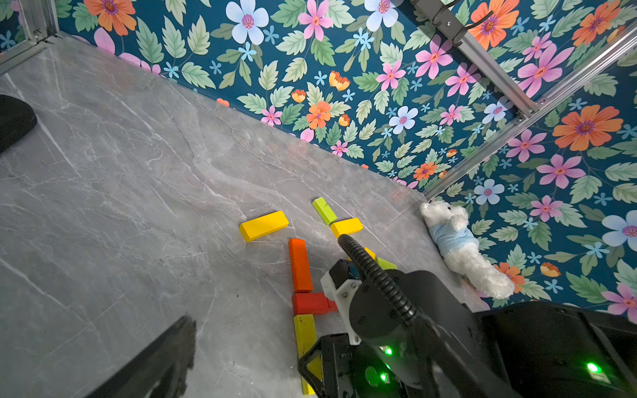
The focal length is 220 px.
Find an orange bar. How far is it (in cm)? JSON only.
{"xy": [302, 278], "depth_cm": 37.2}
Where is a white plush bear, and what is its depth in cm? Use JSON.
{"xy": [445, 217], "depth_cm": 69.8}
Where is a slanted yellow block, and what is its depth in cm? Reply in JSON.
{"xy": [350, 226], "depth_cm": 52.1}
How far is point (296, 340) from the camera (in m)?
0.322
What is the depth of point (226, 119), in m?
0.533
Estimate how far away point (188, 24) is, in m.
0.469
